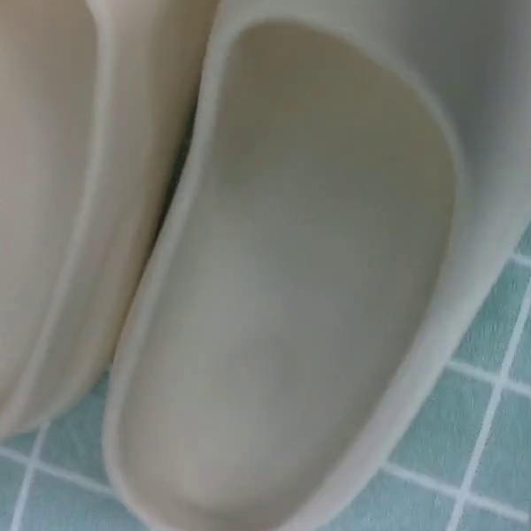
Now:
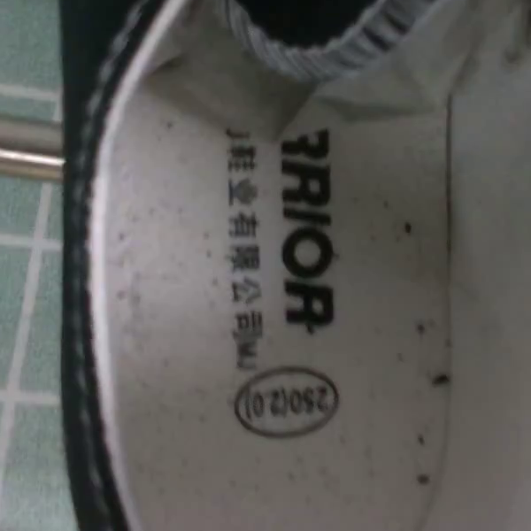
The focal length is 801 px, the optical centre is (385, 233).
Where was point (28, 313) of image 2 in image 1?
out of view
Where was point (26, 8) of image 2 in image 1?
out of view
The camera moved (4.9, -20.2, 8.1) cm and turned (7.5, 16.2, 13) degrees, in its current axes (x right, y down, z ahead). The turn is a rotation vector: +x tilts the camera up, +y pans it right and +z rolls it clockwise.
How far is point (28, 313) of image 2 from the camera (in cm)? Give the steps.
In image 1: out of view, so can't triangulate
Depth by eye ≈ 21.2 cm
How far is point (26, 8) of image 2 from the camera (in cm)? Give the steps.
In image 1: out of view, so can't triangulate
Depth by eye ≈ 22.0 cm
